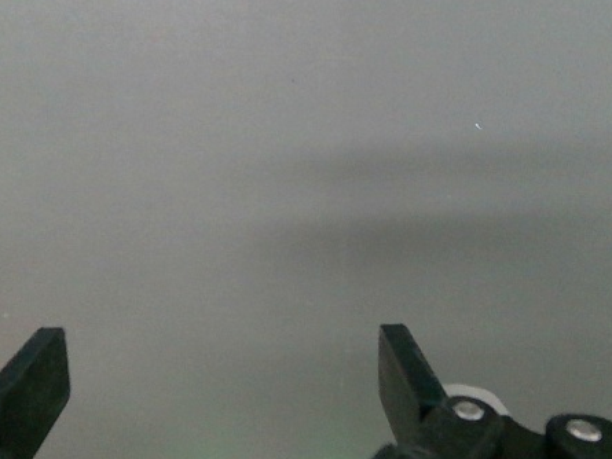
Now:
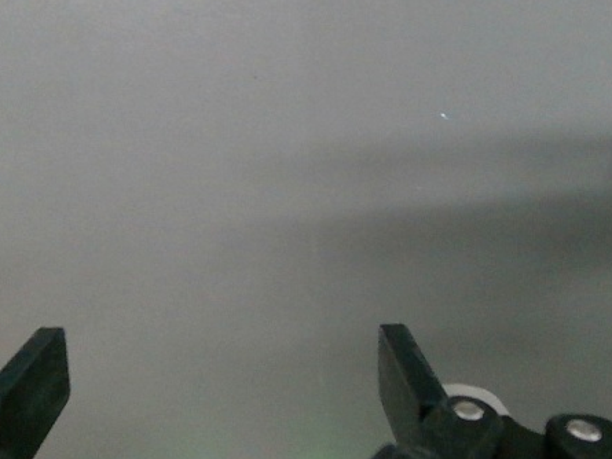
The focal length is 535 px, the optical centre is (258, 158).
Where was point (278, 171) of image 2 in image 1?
[311, 174]
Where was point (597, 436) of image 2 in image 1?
on the gripper
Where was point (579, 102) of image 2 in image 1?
[610, 117]
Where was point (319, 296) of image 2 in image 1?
[345, 299]
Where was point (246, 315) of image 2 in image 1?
[271, 316]
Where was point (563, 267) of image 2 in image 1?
[586, 278]
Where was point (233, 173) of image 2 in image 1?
[266, 175]
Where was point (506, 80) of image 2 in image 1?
[540, 93]
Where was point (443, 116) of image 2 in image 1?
[477, 126]
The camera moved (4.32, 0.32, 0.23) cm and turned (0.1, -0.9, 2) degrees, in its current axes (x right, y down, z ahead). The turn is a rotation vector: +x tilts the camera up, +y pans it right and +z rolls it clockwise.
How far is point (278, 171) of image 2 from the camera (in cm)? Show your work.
In image 1: (311, 174)
Lens distortion: small
Corrected for the turn = (311, 174) rotated by (-0.1, 0.9, -2) degrees = (320, 173)
Disparity in x = 320 − 278 = 42 px
Pixels from centre = 320 − 258 = 62 px
Depth = (focal length × move right − pixels from centre × move ahead) ÷ disparity = (535 × 4.32 − 62 × 0.23) ÷ 42 = (2311.2 − 14.26) ÷ 42 = 2296.94 ÷ 42 = 54.7 cm
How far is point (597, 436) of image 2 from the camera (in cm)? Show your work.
In image 1: it moves with the camera, so can't triangulate
Depth by eye ≈ 9.3 cm
